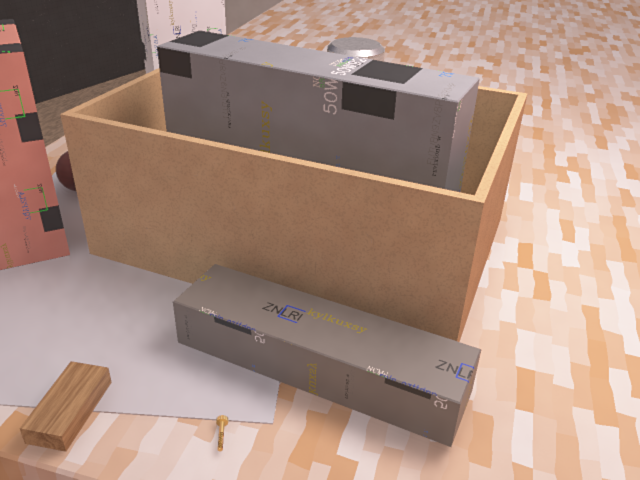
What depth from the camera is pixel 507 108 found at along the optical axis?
51.0 cm

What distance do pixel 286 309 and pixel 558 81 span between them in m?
0.698

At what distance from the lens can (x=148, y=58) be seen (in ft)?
2.158

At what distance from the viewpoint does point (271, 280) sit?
44.1 centimetres

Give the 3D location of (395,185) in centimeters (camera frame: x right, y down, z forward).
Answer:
(4.4, -3.2, 36.4)

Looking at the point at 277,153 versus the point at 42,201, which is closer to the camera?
the point at 277,153

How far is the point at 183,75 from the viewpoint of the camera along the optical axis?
1.456ft

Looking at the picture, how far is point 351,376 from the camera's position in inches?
14.17

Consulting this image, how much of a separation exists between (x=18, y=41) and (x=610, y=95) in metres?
0.760

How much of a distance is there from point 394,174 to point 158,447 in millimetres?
219

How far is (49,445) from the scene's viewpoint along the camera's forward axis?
1.127 ft

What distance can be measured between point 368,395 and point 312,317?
6.0 cm

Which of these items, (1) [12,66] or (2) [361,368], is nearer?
(2) [361,368]

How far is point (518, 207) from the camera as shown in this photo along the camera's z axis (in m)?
0.592

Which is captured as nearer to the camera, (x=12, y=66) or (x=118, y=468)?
(x=118, y=468)

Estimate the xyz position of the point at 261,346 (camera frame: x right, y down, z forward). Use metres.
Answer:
(-0.036, 0.066, 0.382)

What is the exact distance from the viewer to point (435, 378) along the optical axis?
348 mm
